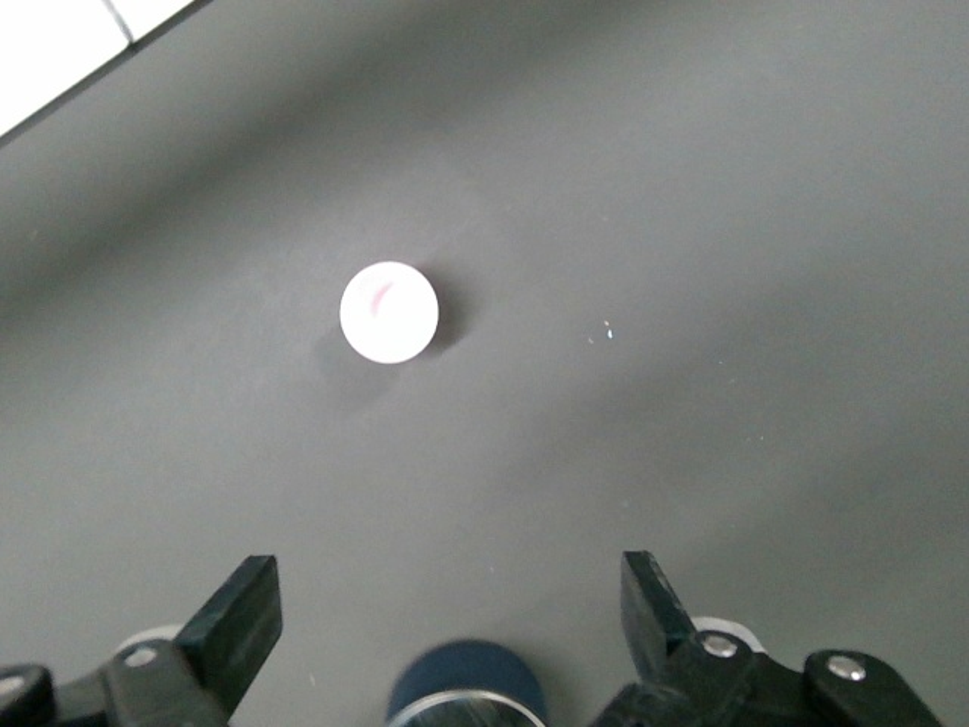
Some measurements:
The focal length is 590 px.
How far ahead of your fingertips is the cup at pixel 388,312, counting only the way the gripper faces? 32.5 cm.
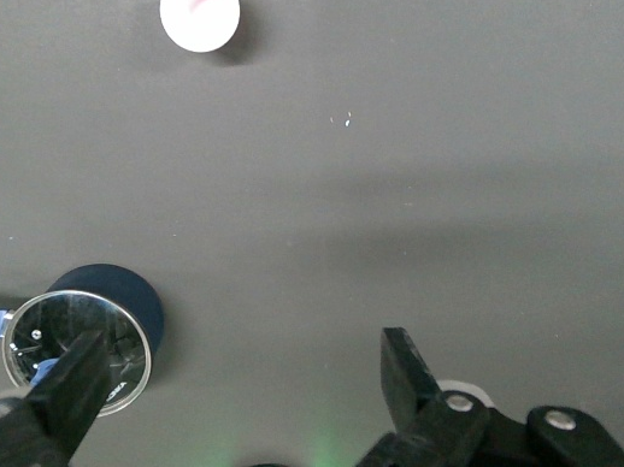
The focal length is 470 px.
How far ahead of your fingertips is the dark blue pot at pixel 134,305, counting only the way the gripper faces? 38.4 cm.
